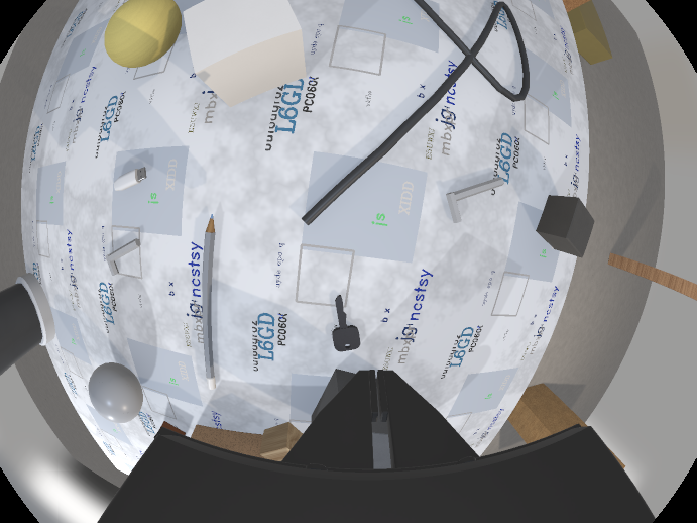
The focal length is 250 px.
**depth of pixel <449, 59>
Measure in meters.**
about 0.126 metres

**Give me the depth of the cube near <245, 43>. Measure in meters.**
about 0.072 metres

**What distance separates the block near <278, 441> from the camera? Measure in meters.**
about 0.163 metres

